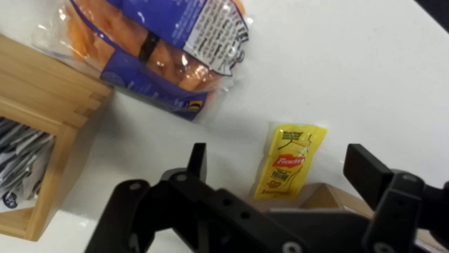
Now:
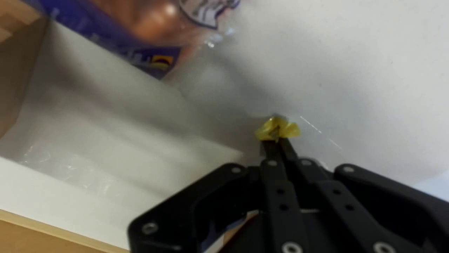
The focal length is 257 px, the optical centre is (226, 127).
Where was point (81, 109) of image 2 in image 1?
[132, 154]
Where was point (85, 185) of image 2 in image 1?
hidden
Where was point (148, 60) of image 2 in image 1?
[186, 105]
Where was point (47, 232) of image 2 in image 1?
out of view
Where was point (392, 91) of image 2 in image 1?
[362, 99]
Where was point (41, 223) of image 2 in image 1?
out of view
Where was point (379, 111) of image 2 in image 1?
[357, 115]
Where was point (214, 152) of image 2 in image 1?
[238, 173]
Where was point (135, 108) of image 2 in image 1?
[174, 146]
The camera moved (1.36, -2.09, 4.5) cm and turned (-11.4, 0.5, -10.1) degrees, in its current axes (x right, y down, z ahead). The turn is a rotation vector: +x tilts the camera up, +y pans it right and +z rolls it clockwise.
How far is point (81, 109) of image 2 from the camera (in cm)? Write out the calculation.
Same point in image 1: (132, 154)
Lens distortion: small
Corrected for the turn = (132, 154) rotated by (11.4, -0.5, 10.1) degrees = (130, 86)
Parallax in x = 130 - 81 = 49 px
Pixels from centre = 130 - 226 = -96 px
Depth = (focal length × move right - pixels from centre × move ahead) / parallax = (257 × 1.36 - (-96) × 4.5) / 49 = (349.52 - (-432)) / 49 = 781.52 / 49 = 15.9 cm
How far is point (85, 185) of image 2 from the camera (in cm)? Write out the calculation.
Same point in image 1: hidden, so can't triangulate
Depth ≈ 20.9 cm
